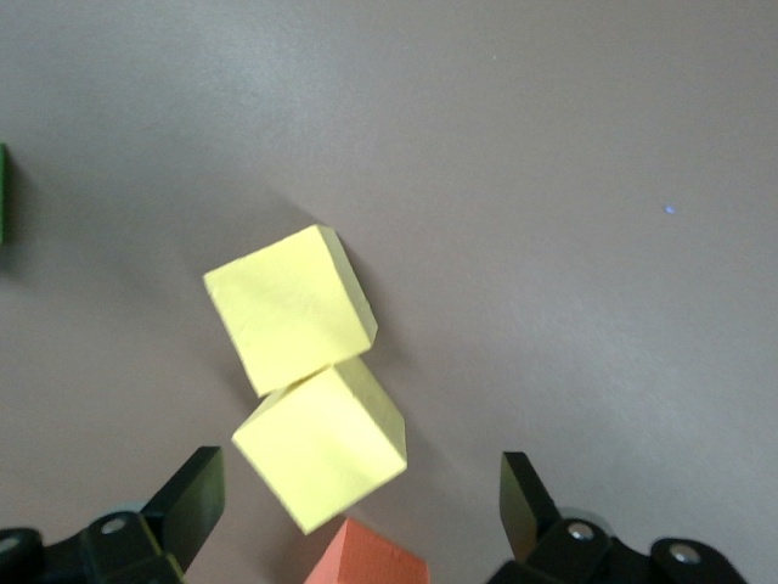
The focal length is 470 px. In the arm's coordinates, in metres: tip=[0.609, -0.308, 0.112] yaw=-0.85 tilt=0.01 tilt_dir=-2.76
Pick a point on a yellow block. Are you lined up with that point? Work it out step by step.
Yellow block: at (322, 441)
Spot straight below the gripper: (371, 419)
Offset right in the image ≈ -0.022 m
Offset up in the image ≈ -0.010 m
Image right, in the arm's axes = (cos(yaw), sin(yaw)) = (cos(-0.85), sin(-0.85)) = (0.660, -0.751)
Image up, in the arm's axes = (-sin(yaw), cos(yaw)) = (0.751, 0.660)
Move = offset right · image right + offset up · image up = -0.022 · (0.660, -0.751) + (-0.010) · (0.751, 0.660) = (-0.022, 0.010) m
Goal = tip + move = (0.609, -0.308) + (-0.022, 0.010) = (0.587, -0.298) m
Distance to move = √((-0.022)² + 0.010²) = 0.024 m
Lined up (within 0.02 m)? 0.024 ≥ 0.02, so no
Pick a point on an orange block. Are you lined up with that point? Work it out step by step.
Orange block: at (358, 556)
Spot straight below the gripper: (371, 419)
Offset right in the image ≈ -0.011 m
Offset up in the image ≈ -0.094 m
Image right, in the arm's axes = (cos(yaw), sin(yaw)) = (cos(-0.85), sin(-0.85)) = (0.660, -0.751)
Image up, in the arm's axes = (-sin(yaw), cos(yaw)) = (0.751, 0.660)
Move = offset right · image right + offset up · image up = -0.011 · (0.660, -0.751) + (-0.094) · (0.751, 0.660) = (-0.078, -0.054) m
Goal = tip + move = (0.609, -0.308) + (-0.078, -0.054) = (0.531, -0.362) m
Distance to move = √((-0.078)² + (-0.054)²) = 0.095 m
Lined up (within 0.02 m)? 0.095 ≥ 0.02, so no
